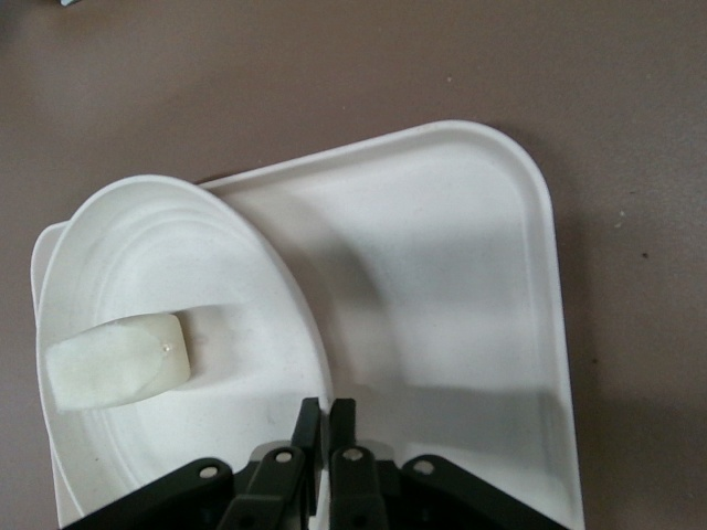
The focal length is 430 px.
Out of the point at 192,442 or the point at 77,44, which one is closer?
the point at 192,442

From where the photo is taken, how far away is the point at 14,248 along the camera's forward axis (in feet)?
0.998

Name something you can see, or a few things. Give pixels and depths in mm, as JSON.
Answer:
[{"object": "tray", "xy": [454, 277], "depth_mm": 154}, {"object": "bun", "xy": [116, 360], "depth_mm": 175}, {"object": "plate", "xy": [144, 248], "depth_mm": 217}]

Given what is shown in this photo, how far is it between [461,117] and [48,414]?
0.264 metres

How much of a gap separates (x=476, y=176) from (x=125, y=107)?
0.664 feet

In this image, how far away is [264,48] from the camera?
0.624 ft

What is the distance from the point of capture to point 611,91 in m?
0.130

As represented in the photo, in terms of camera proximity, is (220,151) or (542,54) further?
(220,151)

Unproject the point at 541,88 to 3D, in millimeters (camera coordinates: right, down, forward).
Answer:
(61, -58, 139)

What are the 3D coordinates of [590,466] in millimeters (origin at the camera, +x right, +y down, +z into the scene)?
(77, 65, 139)

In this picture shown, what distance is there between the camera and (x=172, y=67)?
219 millimetres

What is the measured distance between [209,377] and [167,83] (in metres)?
0.152

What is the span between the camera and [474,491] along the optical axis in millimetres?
99

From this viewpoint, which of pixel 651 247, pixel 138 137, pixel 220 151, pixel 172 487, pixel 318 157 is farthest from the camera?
pixel 138 137

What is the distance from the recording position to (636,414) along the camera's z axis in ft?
0.432

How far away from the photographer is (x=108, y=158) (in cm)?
24.8

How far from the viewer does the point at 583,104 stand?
5.26 inches

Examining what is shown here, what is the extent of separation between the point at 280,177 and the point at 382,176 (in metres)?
0.049
